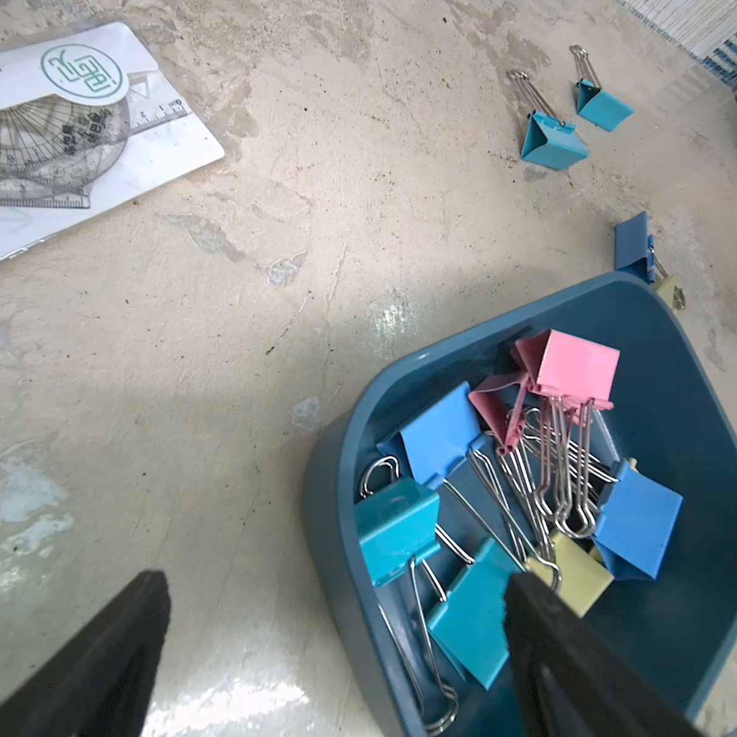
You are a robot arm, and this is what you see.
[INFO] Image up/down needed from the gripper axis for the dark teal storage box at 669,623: down
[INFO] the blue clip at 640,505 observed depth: 21.6 centimeters
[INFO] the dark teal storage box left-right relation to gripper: right
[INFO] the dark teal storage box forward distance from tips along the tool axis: 5.9 centimeters
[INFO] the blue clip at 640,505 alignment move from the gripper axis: right by 15.4 centimeters; down by 7.3 centimeters
